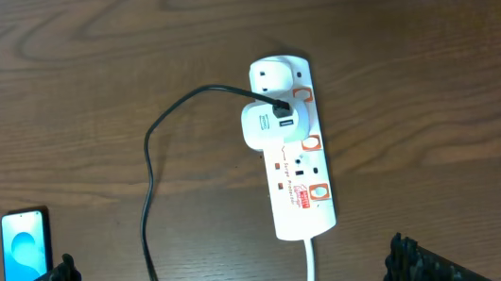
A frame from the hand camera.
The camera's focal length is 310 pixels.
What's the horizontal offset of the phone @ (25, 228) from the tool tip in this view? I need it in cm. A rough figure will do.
Maybe 28 cm to the left.

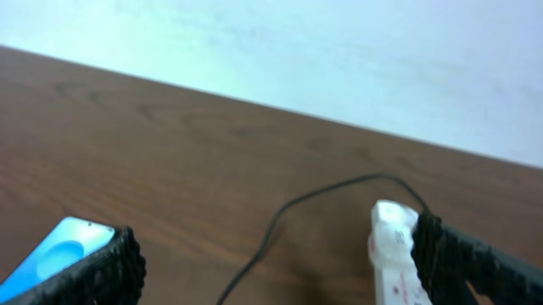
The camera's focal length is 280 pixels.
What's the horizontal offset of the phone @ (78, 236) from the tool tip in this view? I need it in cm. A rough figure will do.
Maybe 22 cm to the left.

